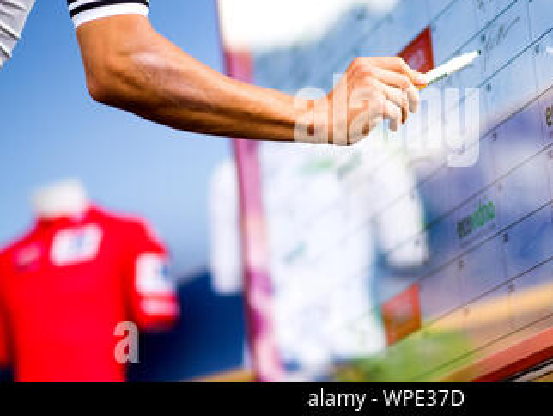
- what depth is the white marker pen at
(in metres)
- 2.28 m
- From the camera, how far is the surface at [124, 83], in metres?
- 2.07 m
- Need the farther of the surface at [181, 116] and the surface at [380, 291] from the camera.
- the surface at [380, 291]
